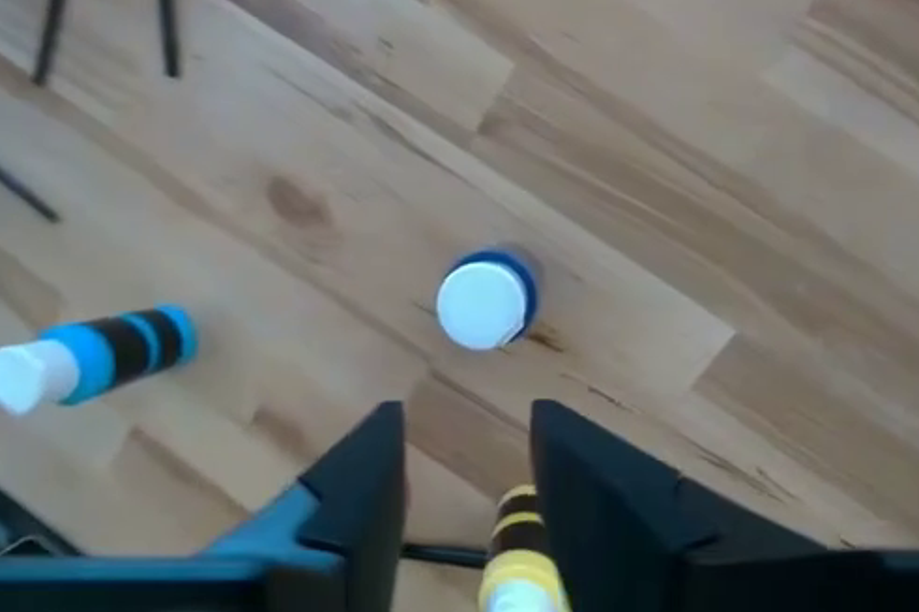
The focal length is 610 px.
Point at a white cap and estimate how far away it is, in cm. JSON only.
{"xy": [30, 371], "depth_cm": 23.0}
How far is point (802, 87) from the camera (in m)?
0.245
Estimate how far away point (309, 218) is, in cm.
29.9
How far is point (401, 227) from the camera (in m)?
0.289
